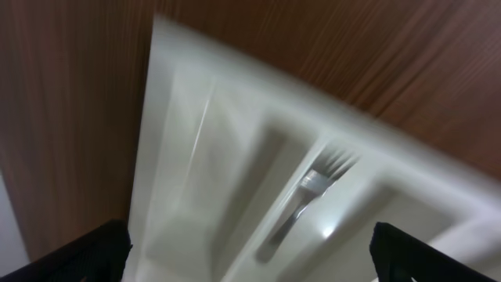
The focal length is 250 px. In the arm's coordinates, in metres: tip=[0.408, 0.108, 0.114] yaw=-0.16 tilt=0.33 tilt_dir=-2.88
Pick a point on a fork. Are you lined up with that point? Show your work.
Fork: pixel (308, 195)
Spot straight below the gripper: (297, 104)
Error right in the picture ≈ 0.019 m
Error up in the picture ≈ -0.089 m
Picture right, in the arm's axes = (cos(yaw), sin(yaw)) = (cos(-0.16), sin(-0.16)) = (0.987, -0.159)
Picture up, in the arm's axes = (-sin(yaw), cos(yaw)) = (0.159, 0.987)
Move = error right × picture right + error up × picture up = 0.019 × (0.987, -0.159) + (-0.089) × (0.159, 0.987) = (0.005, -0.091) m
Target = tip + move = (0.408, 0.108) + (0.005, -0.091) = (0.413, 0.017) m
Length of the move = √(0.005² + (-0.091)²) = 0.091 m
Lined up (within 0.02 m)? 0.091 ≥ 0.02, so no
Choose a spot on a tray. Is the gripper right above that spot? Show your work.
Tray: pixel (180, 157)
Spot straight below the gripper: (297, 104)
Error right in the picture ≈ -0.108 m
Error up in the picture ≈ -0.069 m
Picture right, in the arm's axes = (cos(yaw), sin(yaw)) = (cos(-0.16), sin(-0.16)) = (0.987, -0.159)
Picture up, in the arm's axes = (-sin(yaw), cos(yaw)) = (0.159, 0.987)
Move = error right × picture right + error up × picture up = -0.108 × (0.987, -0.159) + (-0.069) × (0.159, 0.987) = (-0.118, -0.051) m
Target = tip + move = (0.408, 0.108) + (-0.118, -0.051) = (0.290, 0.057) m
Length of the move = √((-0.118)² + (-0.051)²) = 0.129 m
Lined up (within 0.02 m)? 0.129 ≥ 0.02, so no
